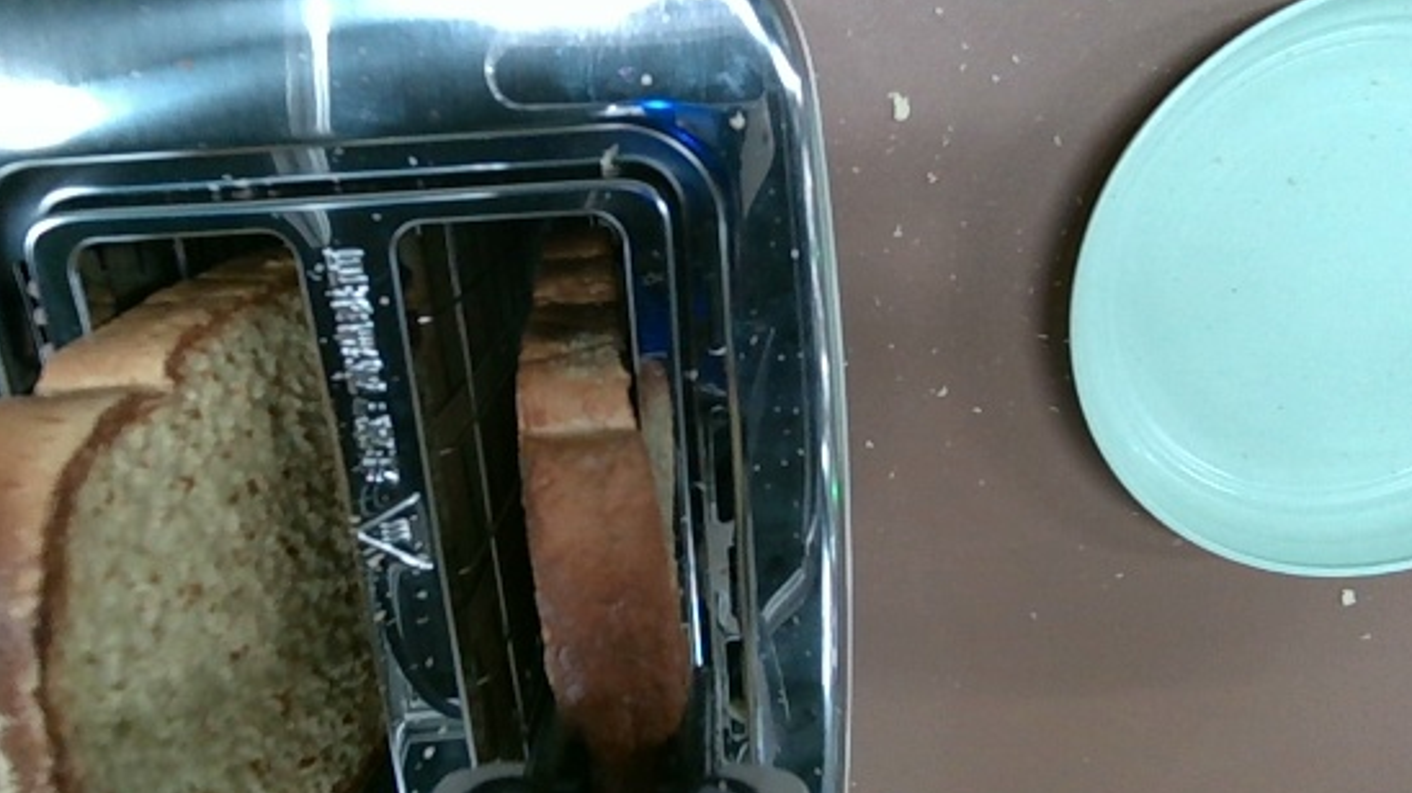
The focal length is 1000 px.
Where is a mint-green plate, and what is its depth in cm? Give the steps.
Pixel: (1292, 294)
Endpoints: (1292, 6), (1292, 572)
Apparent size = 572 - 6 = 566 px
True size ≈ 19.0 cm
Depth = focal length * true size / apparent size = 1000 * 19.0 / 566 = 33.6 cm
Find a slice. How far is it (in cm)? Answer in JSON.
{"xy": [135, 619], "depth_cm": 14.3}
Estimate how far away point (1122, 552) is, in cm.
37.1
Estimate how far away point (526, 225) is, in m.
0.196
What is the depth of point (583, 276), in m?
0.173
